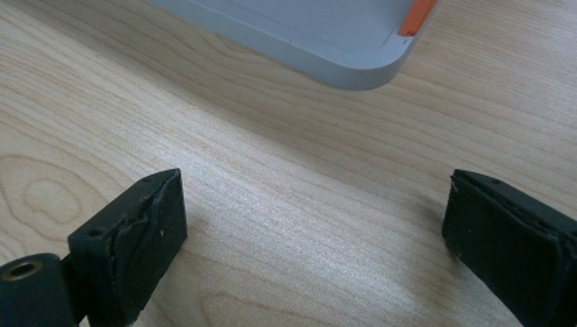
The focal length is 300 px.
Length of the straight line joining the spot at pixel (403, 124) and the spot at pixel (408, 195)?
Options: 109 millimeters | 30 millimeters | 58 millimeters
30 millimeters
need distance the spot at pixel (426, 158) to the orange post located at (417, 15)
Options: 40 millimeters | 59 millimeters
59 millimeters
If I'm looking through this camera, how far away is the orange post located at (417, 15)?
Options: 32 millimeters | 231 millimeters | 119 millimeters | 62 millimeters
119 millimeters
